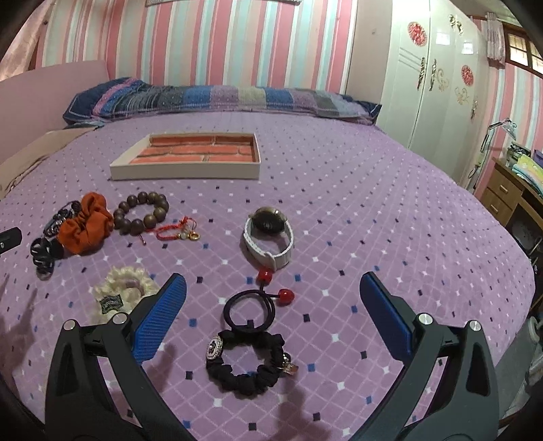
> Okay, the black scrunchie at column 248, row 363 versus the empty brick-lined tray at column 187, row 171: which one's closer to the camera?
The black scrunchie
> Is the white-strapped watch at column 270, row 234 nearer the camera than the spot at pixel column 237, row 348 is? Return a boolean.
False
> Which lies at a shorter distance from the camera: the cream scrunchie at column 124, row 293 or the spot at pixel column 212, row 125?
The cream scrunchie at column 124, row 293
> Check if the spot at pixel column 347, row 304 is closer to camera than the spot at pixel column 315, row 56. Return a boolean.
True
> Would you say the spot at pixel column 331, row 367 is behind the spot at pixel column 393, row 220, depth-wise, from the camera's view? Return a boolean.
False
> how far the black scrunchie at column 248, row 363 from the spot at pixel column 212, row 125
Measure in cm.
80.2 cm
> What's the camera's distance to the spot at pixel column 309, row 41 (cm)?
133.7 cm
> How far apart are the white-strapped watch at column 270, row 234 and the empty brick-lined tray at column 187, row 171 in real space, point to point (cm)?
21.9 cm
